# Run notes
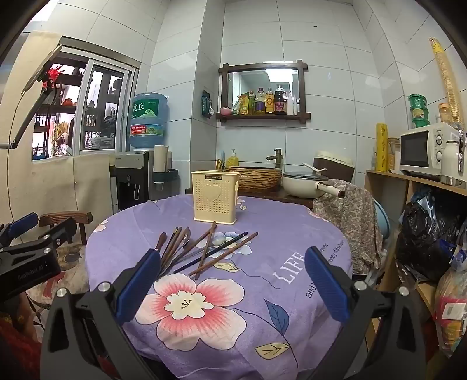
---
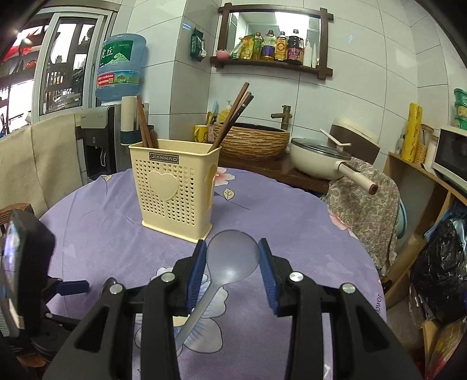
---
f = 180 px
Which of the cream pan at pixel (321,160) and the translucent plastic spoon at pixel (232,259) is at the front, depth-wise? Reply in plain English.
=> When the cream pan at pixel (321,160) and the translucent plastic spoon at pixel (232,259) are compared by distance to the camera, the closer is the translucent plastic spoon.
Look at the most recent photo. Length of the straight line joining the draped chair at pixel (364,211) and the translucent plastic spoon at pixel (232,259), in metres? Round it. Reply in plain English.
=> As the crow flies, the draped chair at pixel (364,211) to the translucent plastic spoon at pixel (232,259) is 0.73 meters.
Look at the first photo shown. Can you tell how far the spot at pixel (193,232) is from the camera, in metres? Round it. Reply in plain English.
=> From where the picture was taken, the spot at pixel (193,232) is about 0.47 meters away.
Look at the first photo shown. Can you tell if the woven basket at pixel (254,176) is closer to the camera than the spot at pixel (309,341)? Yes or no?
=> no
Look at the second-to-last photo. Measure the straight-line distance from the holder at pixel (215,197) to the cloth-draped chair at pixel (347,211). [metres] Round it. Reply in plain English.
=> The holder at pixel (215,197) and the cloth-draped chair at pixel (347,211) sit about 0.74 meters from each other.
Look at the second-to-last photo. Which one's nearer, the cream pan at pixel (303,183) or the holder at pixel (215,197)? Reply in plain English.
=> Between the cream pan at pixel (303,183) and the holder at pixel (215,197), the one closer to the camera is the holder.
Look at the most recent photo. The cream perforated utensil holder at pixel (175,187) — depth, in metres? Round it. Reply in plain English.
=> The image puts the cream perforated utensil holder at pixel (175,187) at a depth of 0.25 meters.
